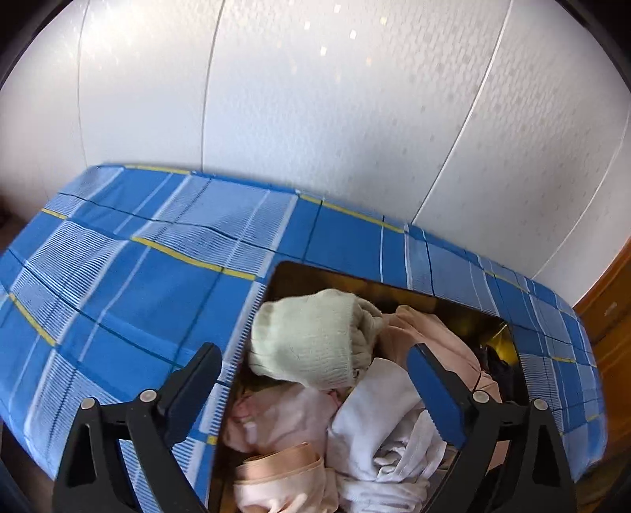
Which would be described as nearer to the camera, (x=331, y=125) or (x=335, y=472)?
(x=335, y=472)

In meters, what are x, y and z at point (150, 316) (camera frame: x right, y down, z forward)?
(-0.158, 0.043, 0.192)

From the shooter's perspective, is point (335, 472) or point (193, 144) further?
point (193, 144)

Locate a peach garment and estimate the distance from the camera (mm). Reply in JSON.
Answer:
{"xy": [434, 336], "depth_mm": 191}

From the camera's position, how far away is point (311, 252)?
30.0 cm

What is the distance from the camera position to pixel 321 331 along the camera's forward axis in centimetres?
13.8

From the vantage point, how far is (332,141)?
1.122 ft

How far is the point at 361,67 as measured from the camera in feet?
0.814

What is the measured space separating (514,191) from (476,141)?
0.136m

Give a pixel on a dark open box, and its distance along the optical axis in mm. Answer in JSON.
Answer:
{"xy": [300, 276], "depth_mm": 231}

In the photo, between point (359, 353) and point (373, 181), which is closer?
point (359, 353)

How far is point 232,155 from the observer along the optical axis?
37.5 centimetres

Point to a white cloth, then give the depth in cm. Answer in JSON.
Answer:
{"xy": [383, 426], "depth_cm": 12.1}

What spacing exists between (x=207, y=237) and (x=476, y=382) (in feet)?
1.073

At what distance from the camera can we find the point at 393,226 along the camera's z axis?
1.261ft

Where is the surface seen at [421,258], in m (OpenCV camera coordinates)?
(0.168, -0.021, 0.351)

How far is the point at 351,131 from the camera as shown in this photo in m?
0.326

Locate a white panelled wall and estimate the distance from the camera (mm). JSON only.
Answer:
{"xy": [316, 99], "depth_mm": 295}

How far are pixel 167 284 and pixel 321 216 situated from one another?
0.233m

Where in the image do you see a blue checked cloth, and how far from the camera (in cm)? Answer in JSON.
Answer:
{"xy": [118, 257], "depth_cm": 22.1}

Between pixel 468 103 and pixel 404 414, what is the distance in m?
0.412

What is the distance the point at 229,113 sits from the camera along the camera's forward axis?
318 millimetres

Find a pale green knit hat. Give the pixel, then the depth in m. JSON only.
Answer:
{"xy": [312, 339], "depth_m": 0.139}
